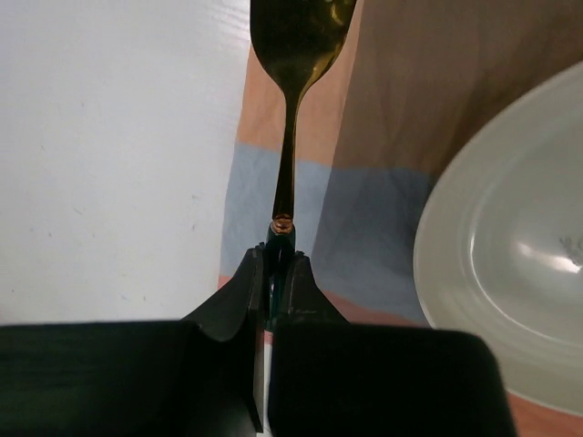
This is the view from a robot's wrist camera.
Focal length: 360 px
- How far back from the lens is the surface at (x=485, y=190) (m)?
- Around 0.177 metres.
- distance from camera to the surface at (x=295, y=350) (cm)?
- Looks like 3.3 centimetres.
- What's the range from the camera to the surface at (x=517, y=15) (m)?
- 0.141 metres.
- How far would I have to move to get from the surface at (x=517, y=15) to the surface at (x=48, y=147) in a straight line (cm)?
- My estimate is 31.5 centimetres.
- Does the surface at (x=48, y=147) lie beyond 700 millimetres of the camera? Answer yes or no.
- No
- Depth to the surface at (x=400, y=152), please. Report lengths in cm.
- That's 18.4 centimetres.
